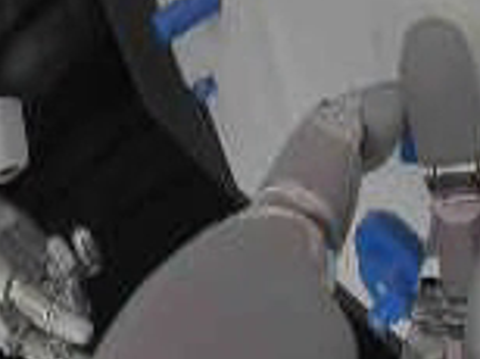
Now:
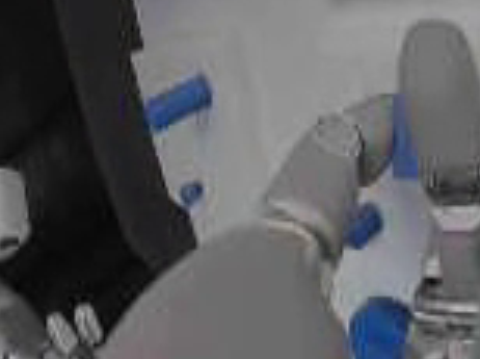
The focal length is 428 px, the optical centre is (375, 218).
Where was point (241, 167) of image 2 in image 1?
[252, 71]
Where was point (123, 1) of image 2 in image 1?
out of view
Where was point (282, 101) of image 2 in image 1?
[291, 16]
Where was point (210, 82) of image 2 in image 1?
out of view
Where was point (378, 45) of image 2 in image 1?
out of view
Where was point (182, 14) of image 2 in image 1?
out of view
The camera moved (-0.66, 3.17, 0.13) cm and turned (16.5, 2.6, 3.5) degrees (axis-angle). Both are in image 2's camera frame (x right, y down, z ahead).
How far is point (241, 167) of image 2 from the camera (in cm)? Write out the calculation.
In image 1: (252, 71)
Lens distortion: too large to triangulate
Depth ≈ 25.2 cm
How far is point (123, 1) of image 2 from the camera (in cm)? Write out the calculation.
In image 1: out of view, so can't triangulate
Depth ≈ 32.2 cm
